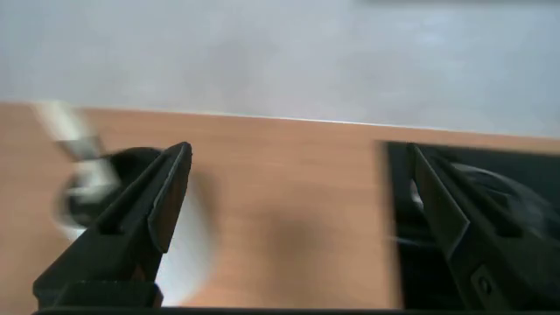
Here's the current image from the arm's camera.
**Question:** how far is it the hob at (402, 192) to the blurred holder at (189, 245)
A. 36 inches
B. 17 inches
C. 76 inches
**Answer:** B. 17 inches

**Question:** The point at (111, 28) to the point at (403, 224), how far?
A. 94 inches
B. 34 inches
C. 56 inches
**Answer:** B. 34 inches

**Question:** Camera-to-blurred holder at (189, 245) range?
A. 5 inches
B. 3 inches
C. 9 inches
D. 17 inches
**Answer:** D. 17 inches

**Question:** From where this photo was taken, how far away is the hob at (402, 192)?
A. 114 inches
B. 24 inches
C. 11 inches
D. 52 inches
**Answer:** B. 24 inches

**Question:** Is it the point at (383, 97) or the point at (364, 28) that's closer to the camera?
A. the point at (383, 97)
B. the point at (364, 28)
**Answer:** B. the point at (364, 28)

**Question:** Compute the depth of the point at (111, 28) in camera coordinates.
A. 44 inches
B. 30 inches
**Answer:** B. 30 inches

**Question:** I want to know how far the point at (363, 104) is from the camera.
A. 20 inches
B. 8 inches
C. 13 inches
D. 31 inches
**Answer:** D. 31 inches

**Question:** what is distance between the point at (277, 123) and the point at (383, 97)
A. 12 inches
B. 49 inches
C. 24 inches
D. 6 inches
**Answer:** A. 12 inches

